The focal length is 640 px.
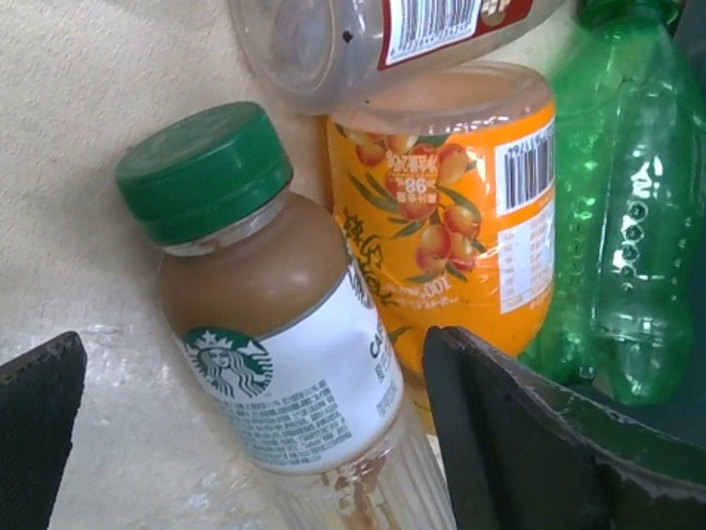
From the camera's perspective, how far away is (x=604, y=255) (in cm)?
22.1

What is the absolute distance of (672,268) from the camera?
22.1cm

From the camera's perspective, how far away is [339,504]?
7.12 inches

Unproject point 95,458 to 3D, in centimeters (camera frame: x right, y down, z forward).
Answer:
(-7.6, 5.7, 18.5)

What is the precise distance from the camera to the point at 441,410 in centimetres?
13.9

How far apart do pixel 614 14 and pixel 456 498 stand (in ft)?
0.632

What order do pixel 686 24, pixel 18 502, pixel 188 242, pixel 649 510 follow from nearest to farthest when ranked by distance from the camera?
pixel 649 510 → pixel 18 502 → pixel 188 242 → pixel 686 24

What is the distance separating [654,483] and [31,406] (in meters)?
0.097

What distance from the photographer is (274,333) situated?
0.499ft

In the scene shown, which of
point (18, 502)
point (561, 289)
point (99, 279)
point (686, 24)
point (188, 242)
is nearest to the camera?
point (18, 502)

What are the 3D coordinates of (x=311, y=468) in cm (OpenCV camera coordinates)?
(-1.1, 5.3, 17.1)

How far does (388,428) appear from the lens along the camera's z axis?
0.178 m

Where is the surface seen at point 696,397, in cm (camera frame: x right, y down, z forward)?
(12.2, 4.7, 24.1)

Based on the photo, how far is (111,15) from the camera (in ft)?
0.509

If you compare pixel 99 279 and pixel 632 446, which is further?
pixel 99 279

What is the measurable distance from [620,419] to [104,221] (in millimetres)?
132

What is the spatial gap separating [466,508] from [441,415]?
0.021 m

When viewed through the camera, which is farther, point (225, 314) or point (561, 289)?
point (561, 289)

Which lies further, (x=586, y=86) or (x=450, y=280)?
(x=586, y=86)

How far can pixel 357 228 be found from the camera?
0.606ft

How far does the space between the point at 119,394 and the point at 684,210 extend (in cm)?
19.1

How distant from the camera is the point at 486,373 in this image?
4.54 inches

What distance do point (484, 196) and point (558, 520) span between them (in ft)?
0.314
